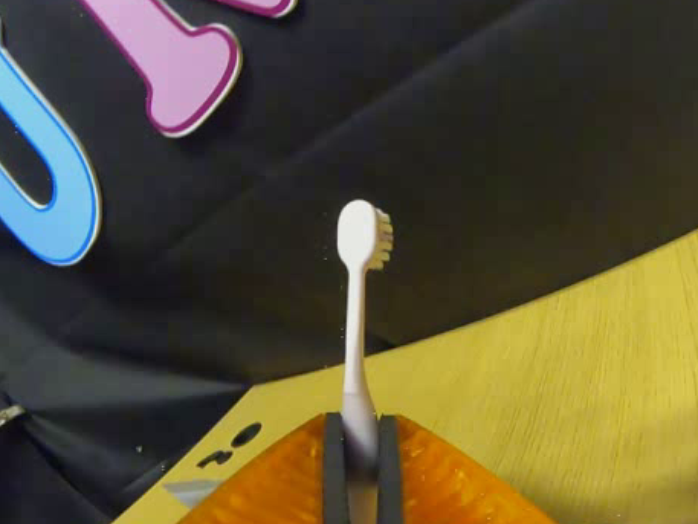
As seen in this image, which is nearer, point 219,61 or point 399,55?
point 399,55

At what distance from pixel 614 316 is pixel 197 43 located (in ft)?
1.289

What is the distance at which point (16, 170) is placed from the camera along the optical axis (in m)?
0.508

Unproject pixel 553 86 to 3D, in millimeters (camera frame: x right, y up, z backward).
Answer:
(138, 129, -287)

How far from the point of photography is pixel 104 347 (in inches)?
27.92

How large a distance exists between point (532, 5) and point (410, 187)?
0.596ft

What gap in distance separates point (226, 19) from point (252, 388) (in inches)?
22.28

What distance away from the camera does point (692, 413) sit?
19.2 centimetres

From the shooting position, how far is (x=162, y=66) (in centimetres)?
36.0

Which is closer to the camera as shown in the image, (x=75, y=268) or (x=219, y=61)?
(x=219, y=61)

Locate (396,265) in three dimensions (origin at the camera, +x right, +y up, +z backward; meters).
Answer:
(0.043, -0.004, -0.439)

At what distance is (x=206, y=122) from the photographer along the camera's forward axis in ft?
1.279

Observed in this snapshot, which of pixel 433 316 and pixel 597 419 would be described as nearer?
pixel 597 419

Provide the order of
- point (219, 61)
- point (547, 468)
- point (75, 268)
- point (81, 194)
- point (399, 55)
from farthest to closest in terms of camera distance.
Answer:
1. point (75, 268)
2. point (81, 194)
3. point (219, 61)
4. point (399, 55)
5. point (547, 468)

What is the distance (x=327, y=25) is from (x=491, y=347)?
1.044 feet

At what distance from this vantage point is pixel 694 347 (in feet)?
0.746

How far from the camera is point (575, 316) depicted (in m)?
0.351

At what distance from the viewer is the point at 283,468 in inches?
4.45

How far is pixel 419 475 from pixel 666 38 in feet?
1.033

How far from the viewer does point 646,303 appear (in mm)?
295

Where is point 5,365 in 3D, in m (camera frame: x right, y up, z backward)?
(-0.736, -0.283, -0.854)

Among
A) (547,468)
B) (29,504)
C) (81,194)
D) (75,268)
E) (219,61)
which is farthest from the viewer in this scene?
(29,504)

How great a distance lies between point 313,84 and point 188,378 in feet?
1.779
